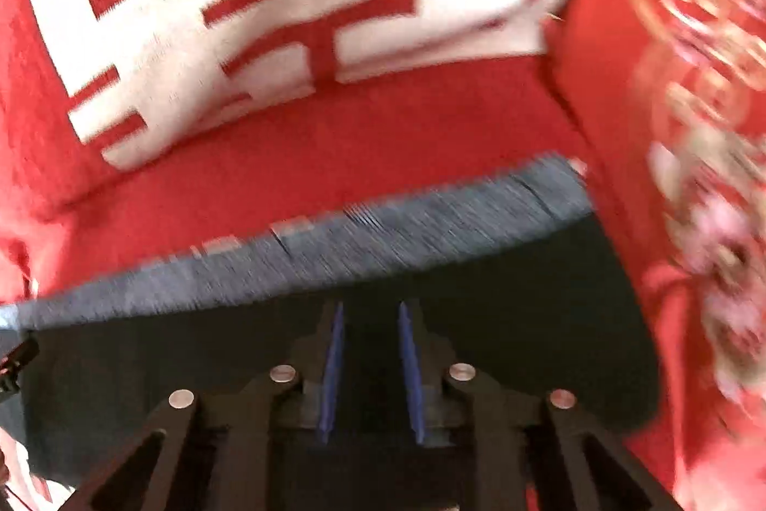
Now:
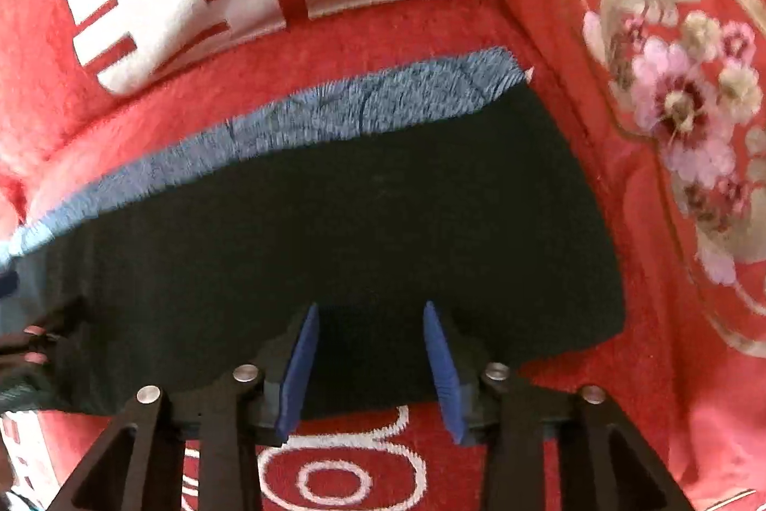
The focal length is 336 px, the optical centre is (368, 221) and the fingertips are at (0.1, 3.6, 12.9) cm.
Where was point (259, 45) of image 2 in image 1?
[285, 114]
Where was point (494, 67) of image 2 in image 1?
[559, 186]
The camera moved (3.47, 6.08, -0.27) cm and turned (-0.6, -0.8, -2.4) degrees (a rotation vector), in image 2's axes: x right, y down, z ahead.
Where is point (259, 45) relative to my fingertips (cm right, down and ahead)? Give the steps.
Same point in image 1: (285, 114)
Lens distortion: too large to triangulate
Depth ≈ 22.5 cm
Right of the camera ≈ -8.4 cm
Down from the camera ≈ -13.7 cm
Offset = (right, down, depth) − fingertips = (-8.4, -13.7, 22.5) − (0.1, 3.6, 12.9) = (-8.5, -17.3, 9.6) cm
Between the fingers? no
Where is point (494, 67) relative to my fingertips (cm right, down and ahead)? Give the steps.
Same point in image 1: (559, 186)
Lens distortion: too large to triangulate
Depth ≈ 16.1 cm
Right of the camera ≈ 6.9 cm
Down from the camera ≈ -8.4 cm
Offset = (right, down, depth) − fingertips = (6.9, -8.4, 16.1) − (0.1, 3.6, 12.9) = (6.8, -12.0, 3.2) cm
Between the fingers? no
